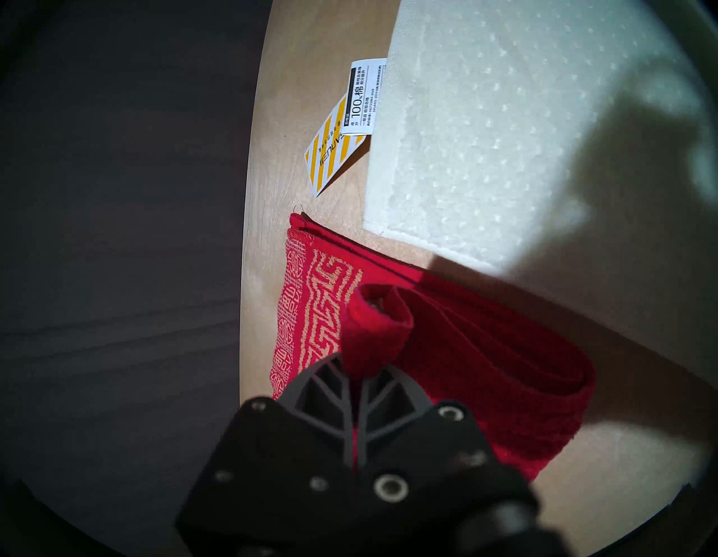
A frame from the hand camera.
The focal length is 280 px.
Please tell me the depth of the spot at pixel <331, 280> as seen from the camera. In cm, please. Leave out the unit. 19.0
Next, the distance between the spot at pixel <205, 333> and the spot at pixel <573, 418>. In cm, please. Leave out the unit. 101.9
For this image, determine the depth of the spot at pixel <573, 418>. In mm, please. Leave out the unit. 84
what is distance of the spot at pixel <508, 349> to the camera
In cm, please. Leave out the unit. 10.1
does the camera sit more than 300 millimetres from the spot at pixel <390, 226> no
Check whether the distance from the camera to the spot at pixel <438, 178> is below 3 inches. no
